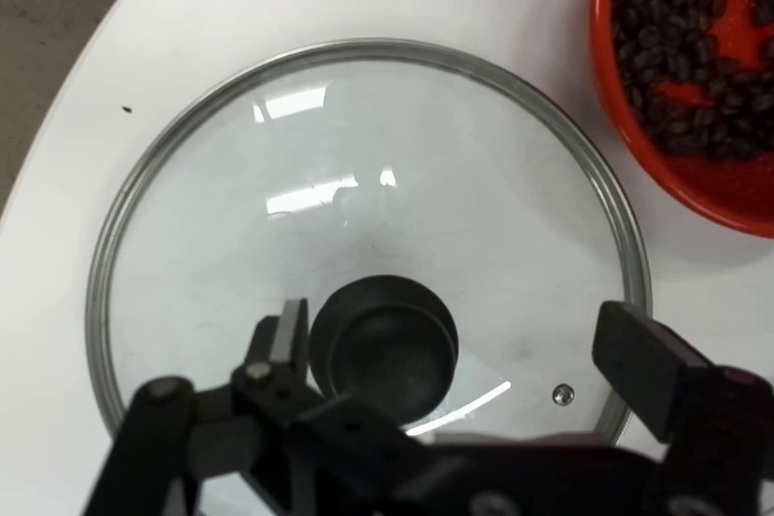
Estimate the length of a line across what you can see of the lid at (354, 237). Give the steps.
Actual span ~ 23.6 cm
Opposite edges: (102, 233), (641, 242)
Span in the image = sqrt((641 - 102)**2 + (242 - 233)**2) = 539 px
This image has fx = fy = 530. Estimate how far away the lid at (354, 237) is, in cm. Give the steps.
Distance from the camera = focal length * actual span / span in the image = 530 * 23.6 / 539 = 23.2 cm
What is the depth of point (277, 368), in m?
0.12
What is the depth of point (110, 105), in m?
0.22
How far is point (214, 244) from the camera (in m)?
0.23
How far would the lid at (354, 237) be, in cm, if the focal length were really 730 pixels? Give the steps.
Distance from the camera = focal length * actual span / span in the image = 730 * 23.6 / 539 = 32.0 cm
